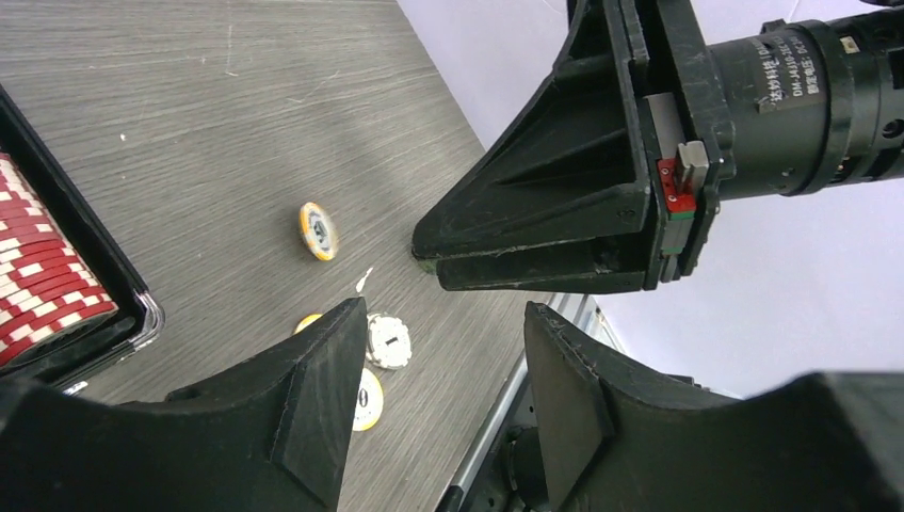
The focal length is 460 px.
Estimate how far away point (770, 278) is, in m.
0.512
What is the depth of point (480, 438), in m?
0.364
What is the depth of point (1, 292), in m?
0.150
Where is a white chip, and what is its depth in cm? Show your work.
Position in the image: (387, 331)
Opposite edges: (388, 368), (391, 317)
Size in pixels = √((391 − 388)² + (368 − 317)²) = 51 px
True size ≈ 3.7 cm
Distance = focal length × true size / size in pixels = 460 × 3.7 / 51 = 33.4 cm
